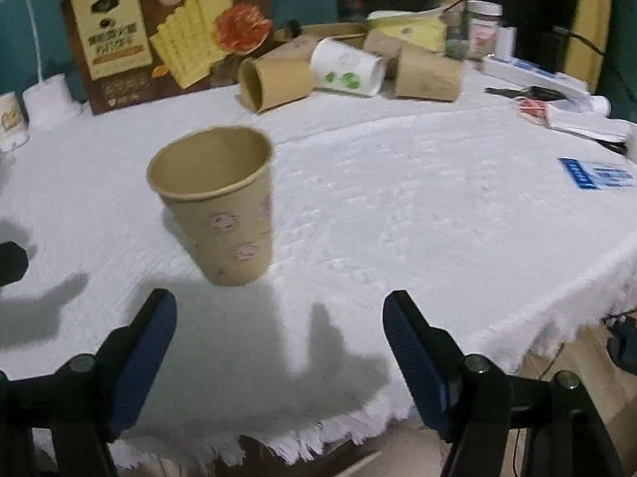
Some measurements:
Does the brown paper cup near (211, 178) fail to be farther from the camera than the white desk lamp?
yes
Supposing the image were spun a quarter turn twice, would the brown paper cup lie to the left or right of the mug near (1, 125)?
left
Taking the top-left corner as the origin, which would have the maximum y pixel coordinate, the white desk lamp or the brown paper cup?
the brown paper cup
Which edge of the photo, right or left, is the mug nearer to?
left
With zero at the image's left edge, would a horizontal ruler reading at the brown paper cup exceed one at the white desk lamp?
yes
